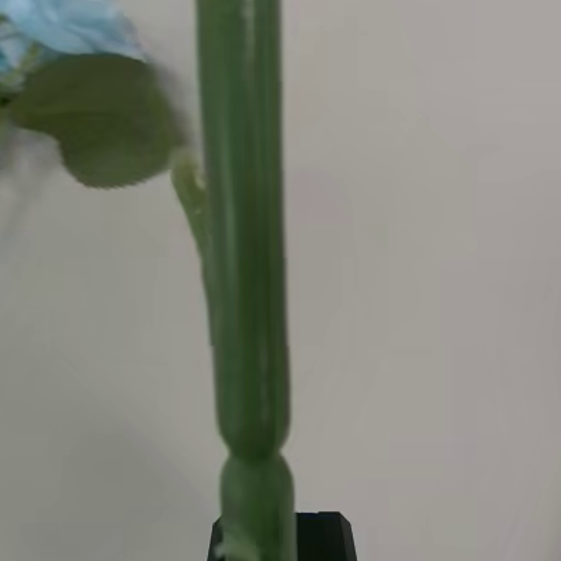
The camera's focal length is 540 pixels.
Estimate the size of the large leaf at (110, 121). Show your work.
Physical size ≈ 8.2 cm
Edge pixels: (48, 63), (163, 170)
Apparent size = √((163 − 48)² + (170 − 63)²) = 157 px
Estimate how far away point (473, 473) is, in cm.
22.4
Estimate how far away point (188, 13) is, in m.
0.324
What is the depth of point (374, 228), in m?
0.258
